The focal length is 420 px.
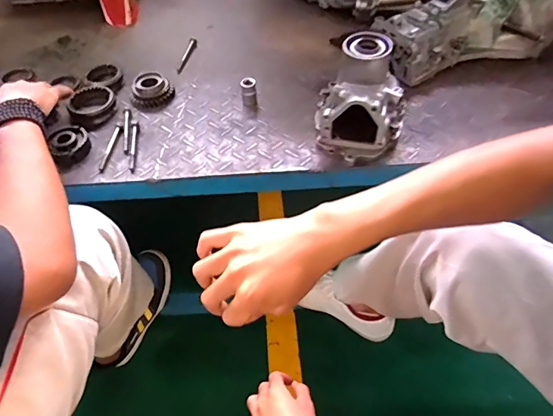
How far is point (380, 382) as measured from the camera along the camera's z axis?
1058 millimetres

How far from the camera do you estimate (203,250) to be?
427mm

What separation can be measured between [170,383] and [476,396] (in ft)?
2.79

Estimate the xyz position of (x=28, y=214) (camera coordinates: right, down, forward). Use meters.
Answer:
(-0.259, 0.006, 0.428)

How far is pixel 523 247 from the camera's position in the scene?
0.46 m

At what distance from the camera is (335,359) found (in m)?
1.09

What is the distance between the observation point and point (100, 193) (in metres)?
0.63

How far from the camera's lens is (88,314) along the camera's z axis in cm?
50.8

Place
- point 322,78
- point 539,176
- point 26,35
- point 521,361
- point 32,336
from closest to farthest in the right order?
point 539,176 < point 32,336 < point 521,361 < point 322,78 < point 26,35

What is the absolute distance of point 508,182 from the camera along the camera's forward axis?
37.8 centimetres

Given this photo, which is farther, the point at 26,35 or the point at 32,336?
the point at 26,35

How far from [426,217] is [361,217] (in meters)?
0.06

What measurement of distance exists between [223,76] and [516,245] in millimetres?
561

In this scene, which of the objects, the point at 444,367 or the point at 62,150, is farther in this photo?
the point at 444,367

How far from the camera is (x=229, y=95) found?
74.5 centimetres

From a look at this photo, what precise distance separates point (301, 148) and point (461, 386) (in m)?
0.76

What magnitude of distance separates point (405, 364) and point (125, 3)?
1061 millimetres

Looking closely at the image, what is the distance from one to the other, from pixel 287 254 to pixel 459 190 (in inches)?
6.44

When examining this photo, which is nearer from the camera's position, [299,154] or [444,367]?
[299,154]

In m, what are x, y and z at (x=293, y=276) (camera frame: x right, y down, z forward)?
(0.015, 0.063, 0.383)

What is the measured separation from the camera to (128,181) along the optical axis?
2.015 ft

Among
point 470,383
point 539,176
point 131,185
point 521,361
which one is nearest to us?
point 539,176

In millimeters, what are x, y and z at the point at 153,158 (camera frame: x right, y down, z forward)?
(-192, -76, 648)
